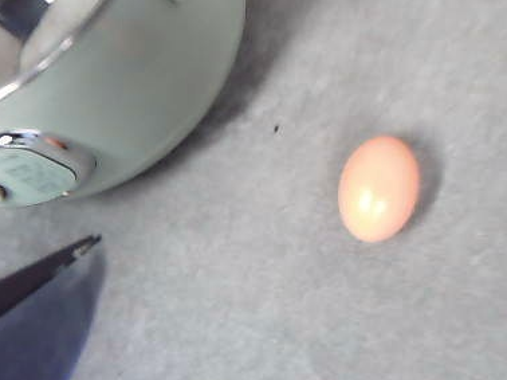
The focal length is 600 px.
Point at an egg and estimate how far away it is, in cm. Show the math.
Location: (380, 177)
Edge pixels: (378, 136), (378, 241)
Span in the image = 241 - 136 = 105 px
Physical span ≈ 5.6 cm
Distance from the camera = focal length * physical span / span in the image = 600 * 5.6 / 105 = 32.0 cm
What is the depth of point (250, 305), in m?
0.350
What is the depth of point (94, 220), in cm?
39.5
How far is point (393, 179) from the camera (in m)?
0.318
